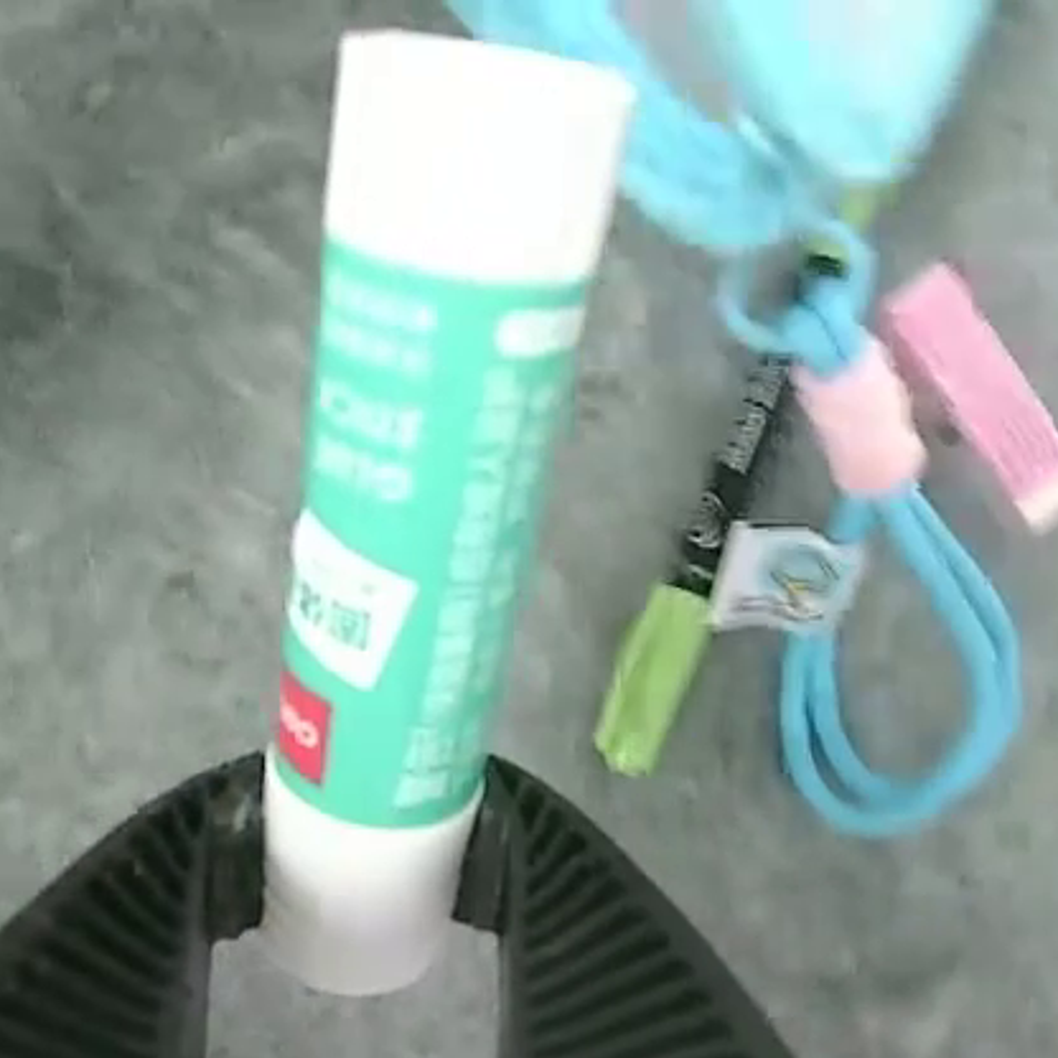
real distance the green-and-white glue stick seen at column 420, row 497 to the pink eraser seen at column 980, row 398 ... 20 cm
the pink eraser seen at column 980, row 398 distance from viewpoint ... 25 cm
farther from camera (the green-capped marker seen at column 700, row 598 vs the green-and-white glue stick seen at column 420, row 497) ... The green-capped marker
